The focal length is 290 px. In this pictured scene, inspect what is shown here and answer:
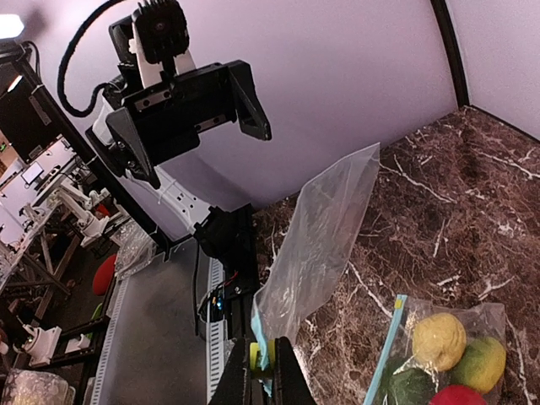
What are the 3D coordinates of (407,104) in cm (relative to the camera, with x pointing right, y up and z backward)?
(40.3, 27.4, -69.9)

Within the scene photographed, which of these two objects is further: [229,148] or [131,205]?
[131,205]

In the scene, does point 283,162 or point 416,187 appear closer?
point 416,187

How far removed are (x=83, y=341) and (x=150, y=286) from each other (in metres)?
0.290

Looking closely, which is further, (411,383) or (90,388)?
(90,388)

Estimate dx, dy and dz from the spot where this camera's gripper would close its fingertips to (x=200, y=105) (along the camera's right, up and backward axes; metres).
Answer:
(-0.058, 0.143, -0.161)

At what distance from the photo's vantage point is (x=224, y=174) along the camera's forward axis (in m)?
0.758

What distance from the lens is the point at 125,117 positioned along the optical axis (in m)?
0.201

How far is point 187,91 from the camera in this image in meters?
0.228

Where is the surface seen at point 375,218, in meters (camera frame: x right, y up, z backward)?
(0.229, -0.032, -0.552)

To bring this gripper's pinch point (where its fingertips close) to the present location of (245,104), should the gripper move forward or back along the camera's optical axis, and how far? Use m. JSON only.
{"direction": "forward", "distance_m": 0.128}

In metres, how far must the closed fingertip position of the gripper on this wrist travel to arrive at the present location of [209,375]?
0.458

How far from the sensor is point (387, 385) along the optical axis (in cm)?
27.2

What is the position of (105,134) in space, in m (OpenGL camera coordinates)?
(-0.287, 0.126, -0.470)

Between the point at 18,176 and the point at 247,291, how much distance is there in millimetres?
4141

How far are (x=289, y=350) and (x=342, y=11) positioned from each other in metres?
0.716

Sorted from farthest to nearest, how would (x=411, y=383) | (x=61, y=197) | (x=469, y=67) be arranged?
1. (x=61, y=197)
2. (x=469, y=67)
3. (x=411, y=383)

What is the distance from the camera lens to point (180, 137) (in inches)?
10.04

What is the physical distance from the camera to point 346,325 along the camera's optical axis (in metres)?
0.418

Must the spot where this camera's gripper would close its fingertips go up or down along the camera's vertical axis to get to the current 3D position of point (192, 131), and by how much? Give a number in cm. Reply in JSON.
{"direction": "up", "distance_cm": 11.8}

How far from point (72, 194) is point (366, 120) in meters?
1.250

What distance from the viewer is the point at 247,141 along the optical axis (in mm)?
715

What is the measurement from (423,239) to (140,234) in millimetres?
845

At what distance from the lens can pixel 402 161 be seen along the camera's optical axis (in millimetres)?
634

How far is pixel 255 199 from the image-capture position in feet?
2.650

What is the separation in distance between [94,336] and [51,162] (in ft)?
12.499

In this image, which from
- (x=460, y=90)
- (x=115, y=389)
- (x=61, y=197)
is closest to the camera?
(x=115, y=389)
